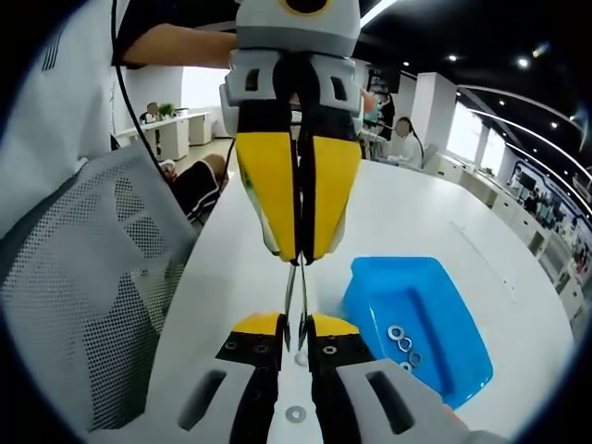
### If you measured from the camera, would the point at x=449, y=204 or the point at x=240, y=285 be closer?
The point at x=240, y=285.

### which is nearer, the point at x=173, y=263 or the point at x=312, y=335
The point at x=312, y=335.

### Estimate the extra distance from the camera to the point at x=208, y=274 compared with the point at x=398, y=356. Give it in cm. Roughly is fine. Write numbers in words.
Six centimetres.

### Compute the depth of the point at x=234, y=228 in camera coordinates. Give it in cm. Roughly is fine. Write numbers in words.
Twenty-eight centimetres.

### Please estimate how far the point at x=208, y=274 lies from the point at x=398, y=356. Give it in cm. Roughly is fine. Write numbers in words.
Twenty-two centimetres.

